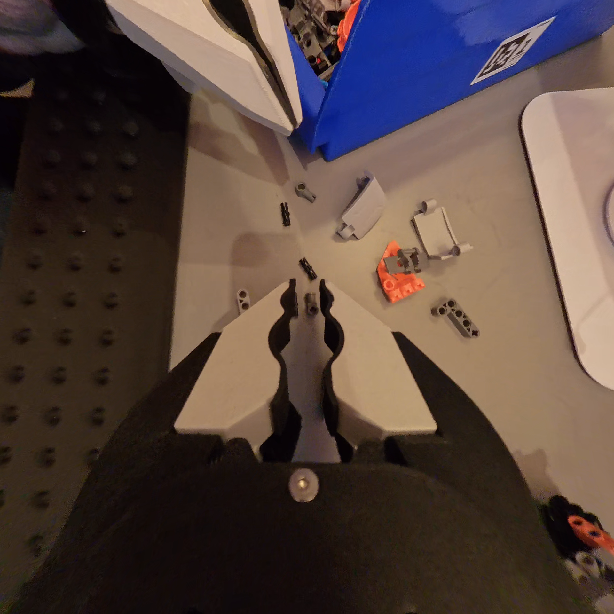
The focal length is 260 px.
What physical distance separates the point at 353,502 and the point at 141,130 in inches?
8.81

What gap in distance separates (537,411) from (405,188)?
0.588ft

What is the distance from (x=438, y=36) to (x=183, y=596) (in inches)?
8.11

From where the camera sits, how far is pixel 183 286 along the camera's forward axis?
175mm

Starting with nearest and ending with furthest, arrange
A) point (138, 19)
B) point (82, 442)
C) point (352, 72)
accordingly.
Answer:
point (138, 19) < point (352, 72) < point (82, 442)

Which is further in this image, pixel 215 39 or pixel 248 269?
pixel 248 269

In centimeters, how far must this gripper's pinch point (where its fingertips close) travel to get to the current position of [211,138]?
13.5

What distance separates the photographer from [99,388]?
0.477 ft

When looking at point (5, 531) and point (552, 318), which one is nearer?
point (5, 531)

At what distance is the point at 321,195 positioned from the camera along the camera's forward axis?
0.188 metres

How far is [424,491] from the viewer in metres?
0.049

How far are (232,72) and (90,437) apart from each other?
0.618 feet

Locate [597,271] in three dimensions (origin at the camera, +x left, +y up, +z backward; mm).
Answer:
(-208, 26, -184)

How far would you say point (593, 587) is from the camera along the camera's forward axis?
0.399ft

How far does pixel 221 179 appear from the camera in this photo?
0.186 metres

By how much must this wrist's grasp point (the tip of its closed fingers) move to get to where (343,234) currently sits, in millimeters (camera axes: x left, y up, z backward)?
(-25, 35, -26)

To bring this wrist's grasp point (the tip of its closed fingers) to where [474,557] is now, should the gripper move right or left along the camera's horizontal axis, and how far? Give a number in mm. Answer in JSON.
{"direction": "right", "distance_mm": 26}

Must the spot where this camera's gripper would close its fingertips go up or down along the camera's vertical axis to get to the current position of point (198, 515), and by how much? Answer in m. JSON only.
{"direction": "down", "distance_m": 0.051}

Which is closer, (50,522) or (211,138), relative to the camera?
(50,522)

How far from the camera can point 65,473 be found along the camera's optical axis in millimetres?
139

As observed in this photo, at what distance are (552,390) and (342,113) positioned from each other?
0.223 metres

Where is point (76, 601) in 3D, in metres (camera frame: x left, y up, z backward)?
(0.033, -0.042, -0.037)

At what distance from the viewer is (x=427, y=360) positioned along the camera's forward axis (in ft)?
0.273

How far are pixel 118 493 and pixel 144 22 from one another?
132 mm

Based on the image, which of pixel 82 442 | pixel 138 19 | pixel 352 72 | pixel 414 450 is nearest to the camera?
pixel 414 450

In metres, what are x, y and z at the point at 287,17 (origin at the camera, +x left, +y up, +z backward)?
(0.014, 0.210, -0.187)

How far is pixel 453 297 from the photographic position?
0.182 metres
